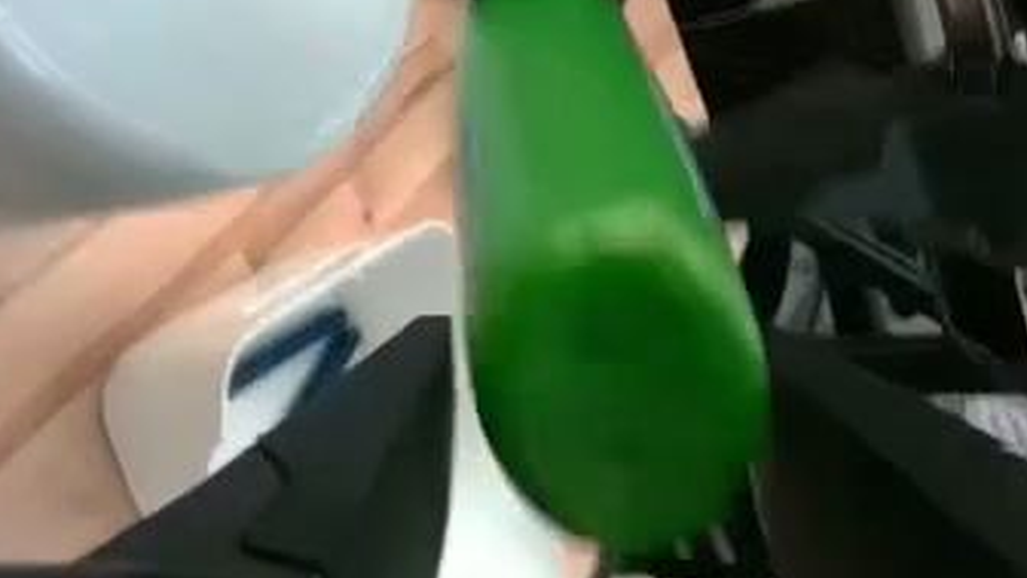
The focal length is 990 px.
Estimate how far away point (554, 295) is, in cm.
8.4
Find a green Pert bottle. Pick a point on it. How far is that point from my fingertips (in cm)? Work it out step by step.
Where the fingertips would meet: at (601, 363), depth ≈ 11.0 cm
Green Pert bottle: at (612, 331), depth ≈ 8.4 cm
Ahead = object depth - fingertip depth = 8.4 - 11.0 = -2.6 cm
Right of the fingertips ≈ -0.1 cm
Down from the fingertips ≈ -0.7 cm
Total distance = √(ahead² + right² + down²) = √((-2.6)² + (-0.1)² + (-0.7)²) = 2.7 cm
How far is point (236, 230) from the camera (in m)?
0.42
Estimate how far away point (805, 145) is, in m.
0.15
